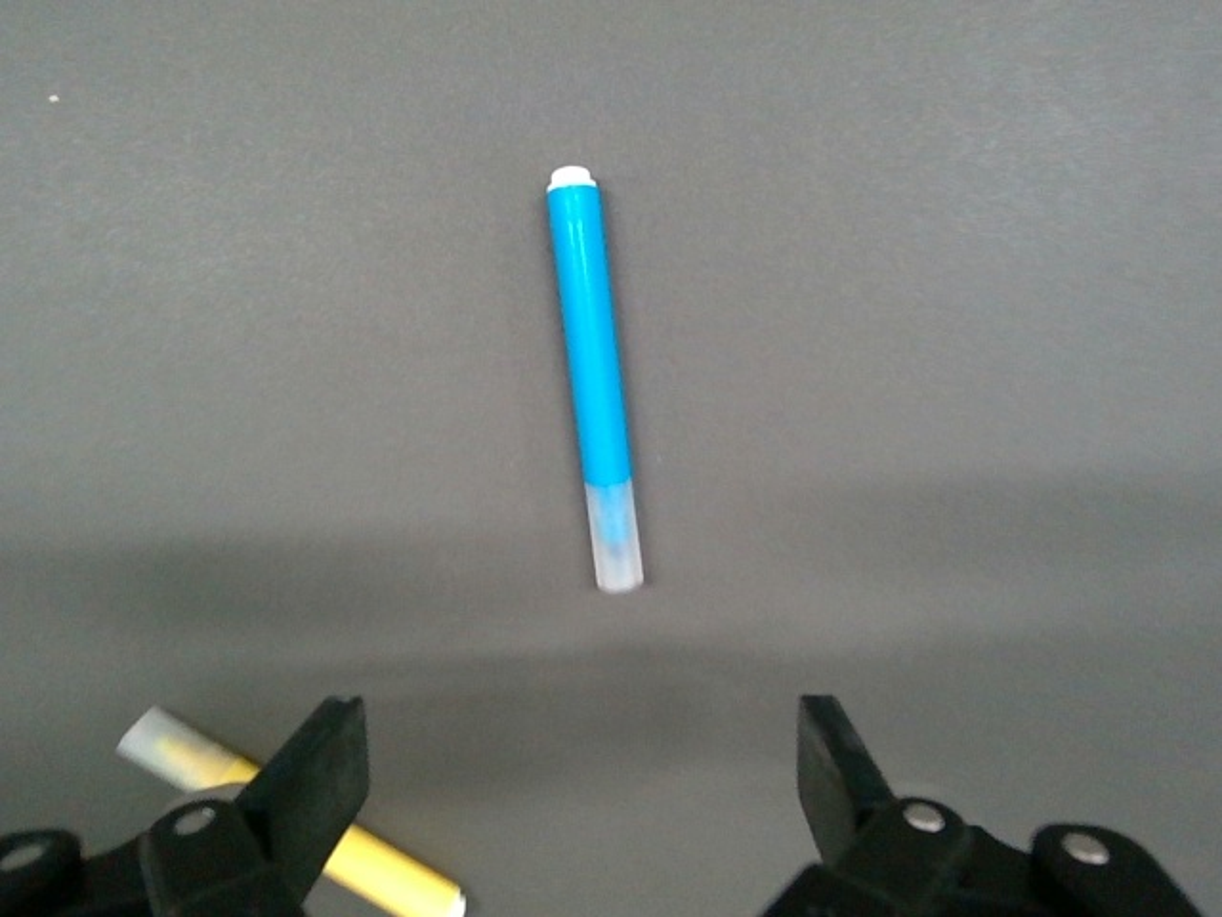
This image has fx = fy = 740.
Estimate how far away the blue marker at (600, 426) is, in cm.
23.2
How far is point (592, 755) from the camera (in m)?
0.258
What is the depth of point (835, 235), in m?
0.232
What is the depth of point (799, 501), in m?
0.244
